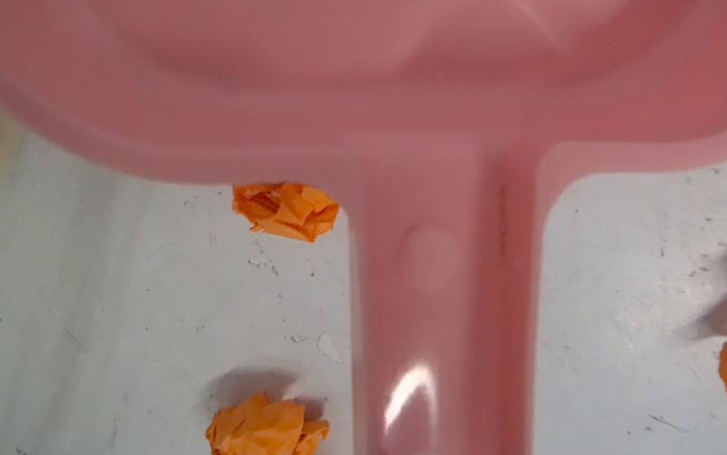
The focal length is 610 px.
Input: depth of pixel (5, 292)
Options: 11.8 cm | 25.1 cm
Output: 25.1 cm
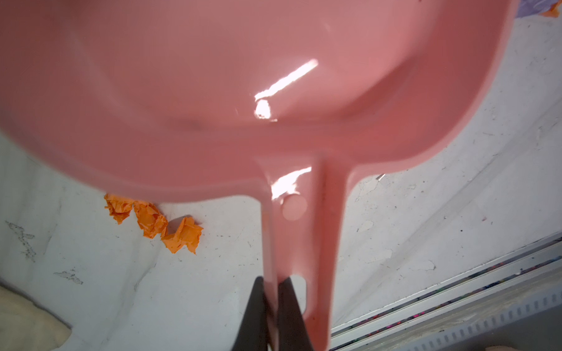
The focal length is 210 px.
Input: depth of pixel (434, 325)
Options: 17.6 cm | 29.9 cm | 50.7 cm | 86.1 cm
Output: 29.9 cm
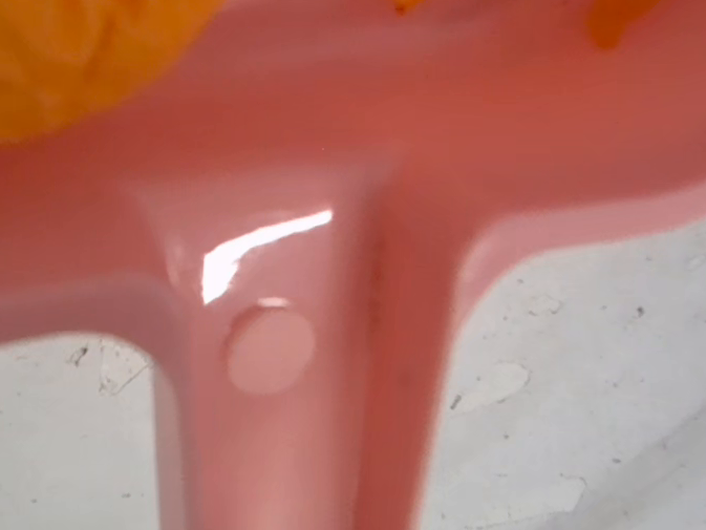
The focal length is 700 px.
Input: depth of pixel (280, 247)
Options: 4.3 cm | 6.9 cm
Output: 6.9 cm
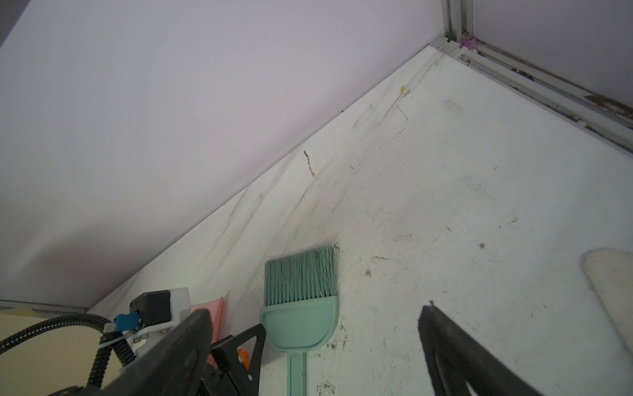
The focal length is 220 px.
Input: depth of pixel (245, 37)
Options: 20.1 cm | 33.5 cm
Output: 33.5 cm
